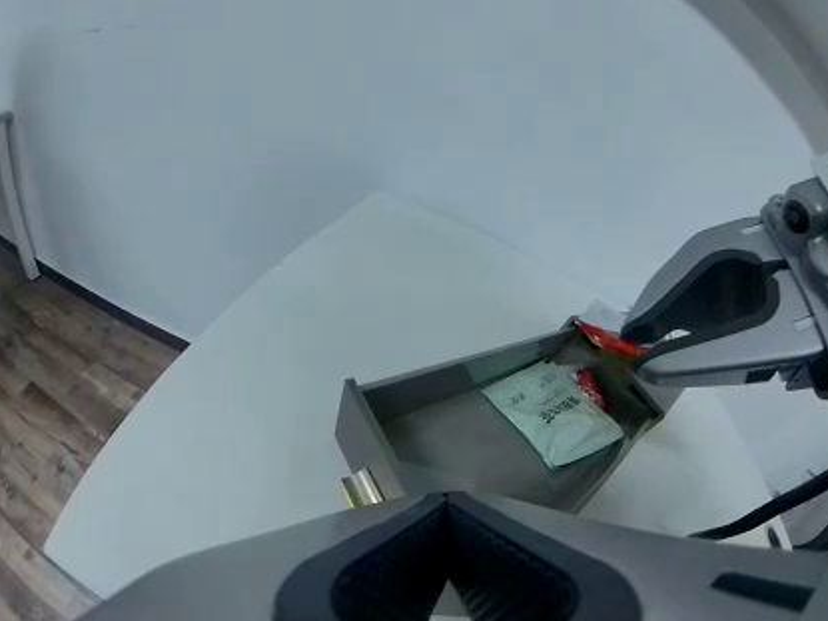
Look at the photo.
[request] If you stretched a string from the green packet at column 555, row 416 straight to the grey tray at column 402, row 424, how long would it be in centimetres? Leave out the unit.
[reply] 12.1
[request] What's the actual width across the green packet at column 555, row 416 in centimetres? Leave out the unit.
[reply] 8.6
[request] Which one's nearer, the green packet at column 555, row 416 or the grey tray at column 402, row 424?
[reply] grey tray
